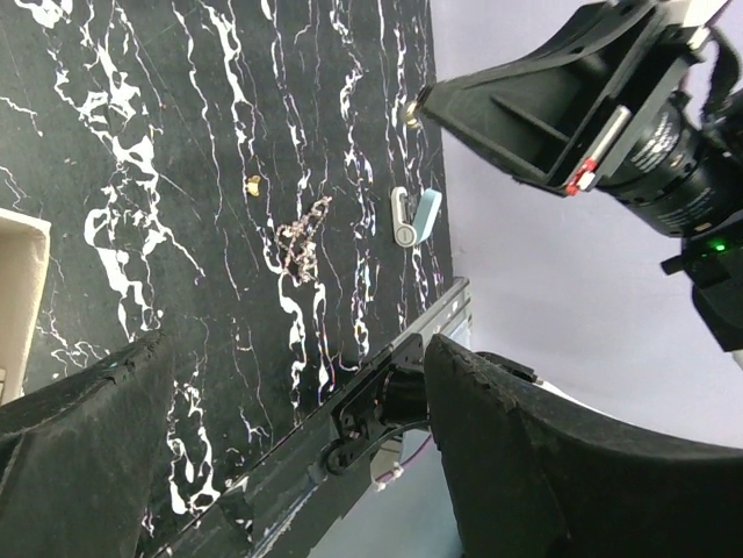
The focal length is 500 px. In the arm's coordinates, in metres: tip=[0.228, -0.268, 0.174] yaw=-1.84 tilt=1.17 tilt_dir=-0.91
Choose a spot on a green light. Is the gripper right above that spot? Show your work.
Green light: at (719, 245)
Spot straight below the gripper: (22, 310)
Gap right in the picture ~ 0.257 m
Gap up in the picture ~ 0.035 m
Picture right, in the arm's axes = (cos(yaw), sin(yaw)) = (cos(-1.84), sin(-1.84)) = (-0.266, -0.964)
Picture up, in the arm's axes = (-sin(yaw), cos(yaw)) = (0.964, -0.266)
Move = gap right * picture right + gap up * picture up = 0.257 * (-0.266, -0.964) + 0.035 * (0.964, -0.266) = (-0.035, -0.257) m
New position = tip + move = (0.228, -0.268) + (-0.035, -0.257) = (0.193, -0.525) m
Length of the move = sqrt((-0.035)**2 + (-0.257)**2) = 0.259 m
Lined up (within 0.02 m)? 0.259 >= 0.02, so no
